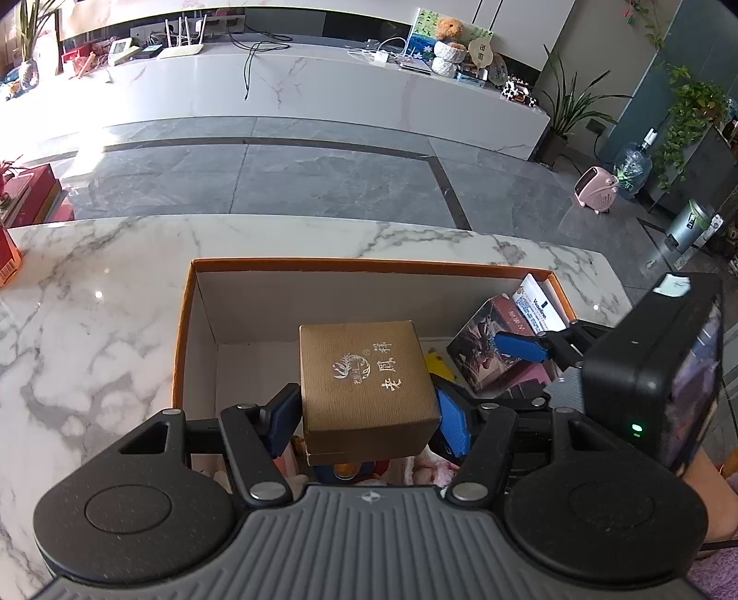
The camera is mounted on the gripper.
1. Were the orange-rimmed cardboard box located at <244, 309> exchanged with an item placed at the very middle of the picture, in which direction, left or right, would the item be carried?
Left
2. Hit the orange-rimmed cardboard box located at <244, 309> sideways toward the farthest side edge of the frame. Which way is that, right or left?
Right
